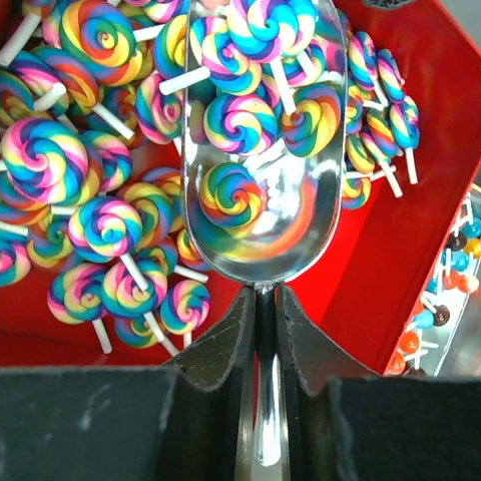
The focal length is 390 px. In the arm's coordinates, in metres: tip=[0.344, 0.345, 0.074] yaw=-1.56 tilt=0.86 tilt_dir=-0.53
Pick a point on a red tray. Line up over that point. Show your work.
Red tray: pixel (362, 290)
Where the gripper would land: (214, 268)
Error right in the image ≈ 0.077 m
Error up in the image ≈ -0.016 m
Image right, in the arm's axes = (cos(yaw), sin(yaw)) = (cos(-1.56), sin(-1.56)) = (0.011, -1.000)
Image up, in the arm's axes = (-sin(yaw), cos(yaw)) = (1.000, 0.011)
Move = error right * image right + error up * image up = 0.077 * (0.011, -1.000) + (-0.016) * (1.000, 0.011) = (-0.015, -0.077) m
New position = tip + move = (0.344, 0.345) + (-0.015, -0.077) = (0.329, 0.268) m
Distance to move = sqrt((-0.015)^2 + (-0.077)^2) = 0.078 m
Already lined up (within 0.02 m)? 0.078 >= 0.02, so no
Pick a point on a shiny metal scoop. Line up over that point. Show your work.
Shiny metal scoop: pixel (291, 234)
Where the gripper would land: (214, 268)
Error right in the image ≈ 0.004 m
Error up in the image ≈ 0.024 m
Image right, in the arm's axes = (cos(yaw), sin(yaw)) = (cos(-1.56), sin(-1.56)) = (0.011, -1.000)
Image up, in the arm's axes = (-sin(yaw), cos(yaw)) = (1.000, 0.011)
Move = error right * image right + error up * image up = 0.004 * (0.011, -1.000) + 0.024 * (1.000, 0.011) = (0.024, -0.004) m
New position = tip + move = (0.344, 0.345) + (0.024, -0.004) = (0.368, 0.341) m
Distance to move = sqrt(0.024^2 + (-0.004)^2) = 0.024 m
Already lined up (within 0.02 m)? 0.024 >= 0.02, so no
